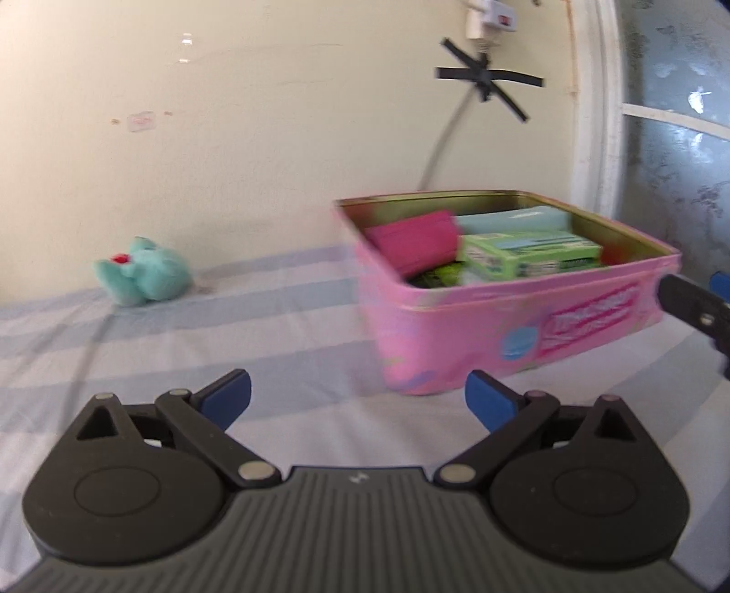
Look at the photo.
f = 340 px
Q: If you measured from the camera, would point (x=201, y=294) or point (x=475, y=466) be closer?
A: point (x=475, y=466)
Q: Need depth of point (x=338, y=351) from the camera. (Unit: meters) Round it.
A: 0.23 meters
Q: Which one is deeper in the image, point (x=605, y=63) or point (x=546, y=268)?
A: point (x=605, y=63)
Q: How far into the scene is point (x=269, y=303), counting from the camera? (Unit: meters) Round it.
A: 0.31 meters
Q: Would you say point (x=568, y=210) sits under 0.5 meters away from the camera? Reply YES or NO.
A: YES
